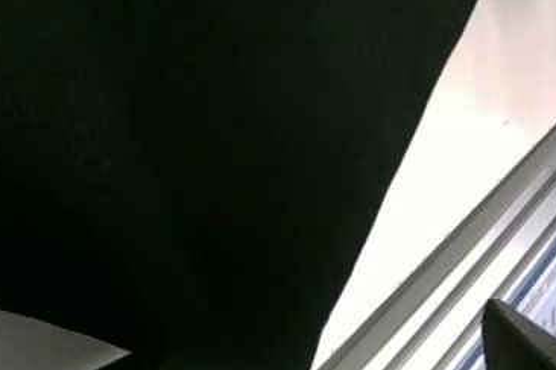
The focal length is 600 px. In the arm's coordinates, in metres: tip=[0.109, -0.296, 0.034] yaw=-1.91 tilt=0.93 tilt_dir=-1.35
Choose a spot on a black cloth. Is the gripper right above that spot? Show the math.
Black cloth: at (152, 85)
Going straight down, the gripper lands at: (271, 275)
Gap right in the picture ≈ -0.034 m
Gap up in the picture ≈ 0.059 m
Picture right, in the arm's axes = (cos(yaw), sin(yaw)) = (cos(-1.91), sin(-1.91)) = (-0.333, -0.943)
Picture up, in the arm's axes = (-sin(yaw), cos(yaw)) = (0.943, -0.333)
Move = gap right × picture right + gap up × picture up = -0.034 × (-0.333, -0.943) + 0.059 × (0.943, -0.333) = (0.067, 0.012) m
New position = tip + move = (0.109, -0.296) + (0.067, 0.012) = (0.176, -0.284) m
Length of the move = √(0.067² + 0.012²) = 0.068 m
Lined up (within 0.02 m)? 0.068 ≥ 0.02, so no
